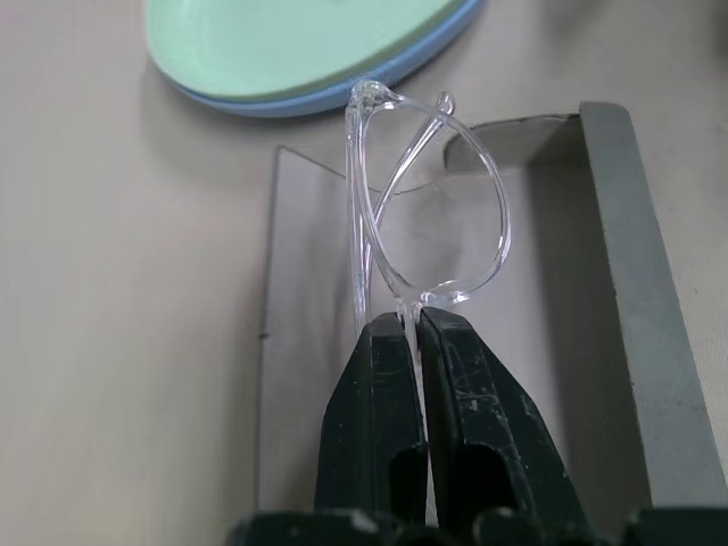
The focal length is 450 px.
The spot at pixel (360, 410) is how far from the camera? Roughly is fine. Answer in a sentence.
The distance from the camera to the spot at pixel (360, 410) is 7 centimeters.
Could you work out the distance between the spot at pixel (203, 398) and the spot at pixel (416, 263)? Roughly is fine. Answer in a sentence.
The real-world distance between the spot at pixel (203, 398) and the spot at pixel (416, 263) is approximately 10 centimeters.
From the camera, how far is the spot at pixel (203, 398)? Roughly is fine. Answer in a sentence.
The distance from the camera to the spot at pixel (203, 398) is 17 centimeters.
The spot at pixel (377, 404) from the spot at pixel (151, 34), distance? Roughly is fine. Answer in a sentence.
Measured in 3D, the distance from the spot at pixel (377, 404) to the spot at pixel (151, 34) is 25 centimeters.
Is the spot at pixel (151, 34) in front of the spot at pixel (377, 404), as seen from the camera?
Nope
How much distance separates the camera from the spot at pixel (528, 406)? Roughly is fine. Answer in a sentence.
The distance from the camera to the spot at pixel (528, 406) is 7 centimeters.
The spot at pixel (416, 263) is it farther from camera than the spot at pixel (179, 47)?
Nope
